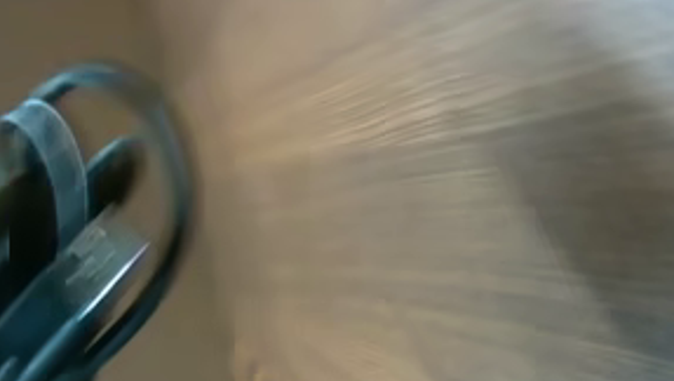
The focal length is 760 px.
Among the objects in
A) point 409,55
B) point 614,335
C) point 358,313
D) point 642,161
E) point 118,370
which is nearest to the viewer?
point 642,161

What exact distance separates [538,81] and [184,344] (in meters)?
0.756

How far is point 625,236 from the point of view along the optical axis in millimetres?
231

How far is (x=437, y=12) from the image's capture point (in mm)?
308

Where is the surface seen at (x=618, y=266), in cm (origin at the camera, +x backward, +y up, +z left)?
(-23.7, -2.4, -9.0)

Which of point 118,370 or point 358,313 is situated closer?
point 358,313

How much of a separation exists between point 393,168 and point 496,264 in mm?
91

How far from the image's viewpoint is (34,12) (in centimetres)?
88.1

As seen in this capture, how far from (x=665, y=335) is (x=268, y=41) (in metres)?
0.352

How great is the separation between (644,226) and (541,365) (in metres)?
0.089

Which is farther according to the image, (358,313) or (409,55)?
(358,313)

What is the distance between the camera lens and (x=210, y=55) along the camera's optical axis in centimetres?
67.1

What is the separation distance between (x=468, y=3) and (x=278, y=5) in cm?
21.6

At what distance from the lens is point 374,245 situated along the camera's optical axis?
423 mm

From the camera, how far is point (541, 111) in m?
0.258

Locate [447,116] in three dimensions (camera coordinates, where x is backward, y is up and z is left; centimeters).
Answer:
(-31.8, 3.0, -4.6)

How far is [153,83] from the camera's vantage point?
919 millimetres

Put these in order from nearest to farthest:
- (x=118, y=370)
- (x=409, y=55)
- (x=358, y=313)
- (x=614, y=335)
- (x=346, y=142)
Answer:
(x=614, y=335) → (x=409, y=55) → (x=346, y=142) → (x=358, y=313) → (x=118, y=370)

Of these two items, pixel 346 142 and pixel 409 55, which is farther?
pixel 346 142

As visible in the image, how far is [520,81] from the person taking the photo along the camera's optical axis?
0.873ft

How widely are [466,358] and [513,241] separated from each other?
8.2 centimetres

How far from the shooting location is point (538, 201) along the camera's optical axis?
26.9 cm

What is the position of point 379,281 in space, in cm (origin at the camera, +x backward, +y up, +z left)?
(-42.7, -5.1, -2.4)
